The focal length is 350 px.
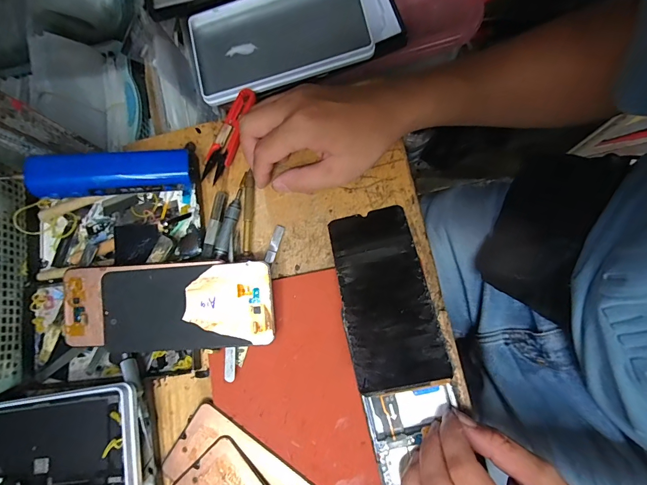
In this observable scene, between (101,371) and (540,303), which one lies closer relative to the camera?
(101,371)

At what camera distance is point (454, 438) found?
0.795 ft

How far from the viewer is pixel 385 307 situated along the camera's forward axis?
0.915 ft

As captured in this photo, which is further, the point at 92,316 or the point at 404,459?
the point at 92,316

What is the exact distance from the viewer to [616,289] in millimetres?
287

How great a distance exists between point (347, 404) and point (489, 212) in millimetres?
301

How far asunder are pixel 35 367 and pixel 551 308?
525 millimetres

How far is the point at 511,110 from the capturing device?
1.029 ft

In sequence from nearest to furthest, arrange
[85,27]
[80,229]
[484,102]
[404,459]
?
[404,459], [484,102], [80,229], [85,27]

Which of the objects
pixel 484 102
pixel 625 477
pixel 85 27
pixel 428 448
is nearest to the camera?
pixel 428 448

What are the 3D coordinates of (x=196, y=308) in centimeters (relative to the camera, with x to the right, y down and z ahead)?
(-10.9, 5.7, 30.3)

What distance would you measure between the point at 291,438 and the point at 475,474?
0.144m

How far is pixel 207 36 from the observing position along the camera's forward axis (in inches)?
14.50

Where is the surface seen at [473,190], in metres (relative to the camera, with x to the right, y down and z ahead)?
(0.208, -0.072, 0.487)

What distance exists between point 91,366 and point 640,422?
0.496m

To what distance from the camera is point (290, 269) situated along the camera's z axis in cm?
32.2

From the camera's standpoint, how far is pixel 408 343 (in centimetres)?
26.4

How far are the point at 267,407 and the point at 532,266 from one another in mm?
308

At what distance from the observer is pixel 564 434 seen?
0.401 meters

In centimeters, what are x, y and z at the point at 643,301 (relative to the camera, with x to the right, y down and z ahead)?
(25.2, 4.7, 27.6)

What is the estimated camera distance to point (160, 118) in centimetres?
45.7

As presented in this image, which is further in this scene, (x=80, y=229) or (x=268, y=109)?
(x=80, y=229)

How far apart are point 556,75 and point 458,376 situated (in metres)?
0.258
